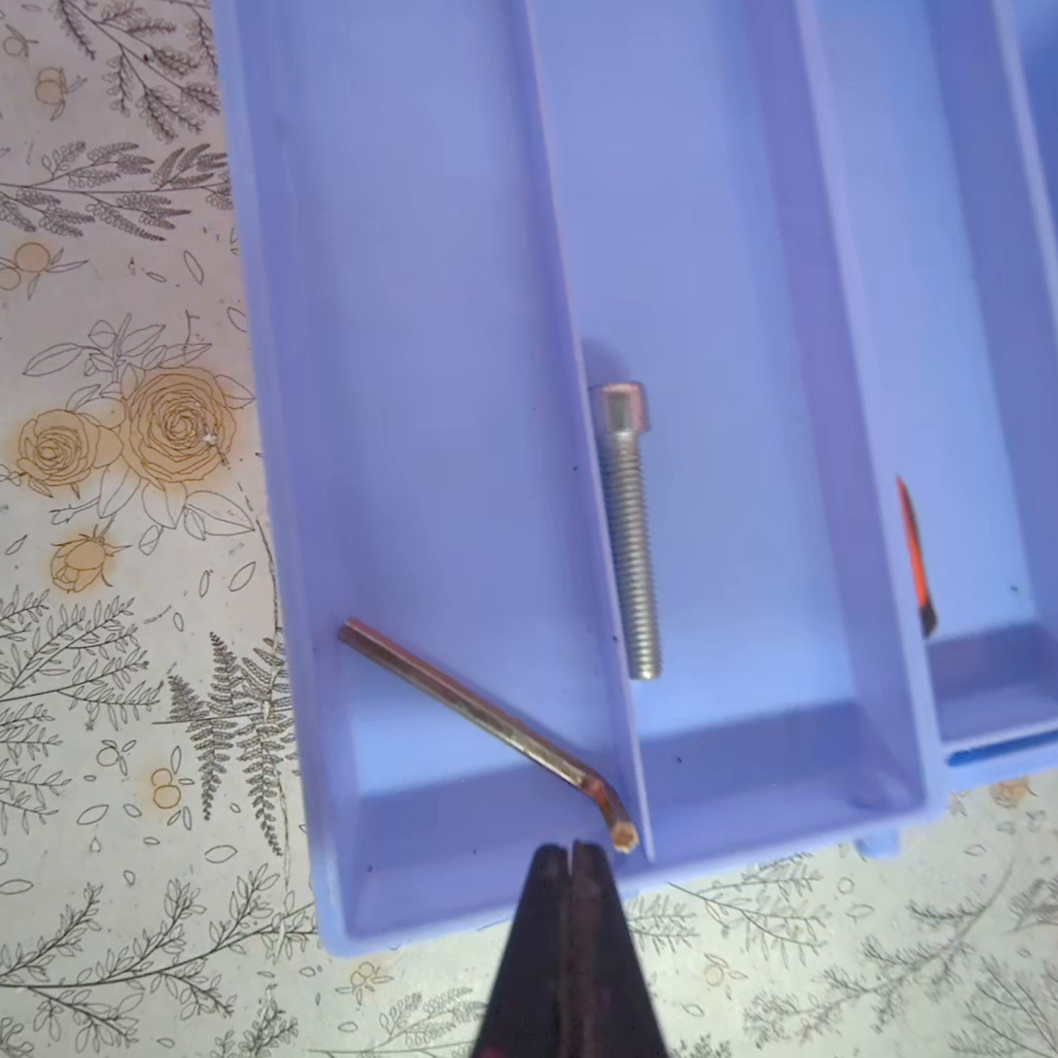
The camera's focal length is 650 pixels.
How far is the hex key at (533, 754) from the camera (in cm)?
13.1
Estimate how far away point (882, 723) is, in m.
0.144
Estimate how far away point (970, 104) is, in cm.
19.9
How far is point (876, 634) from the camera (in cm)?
14.2
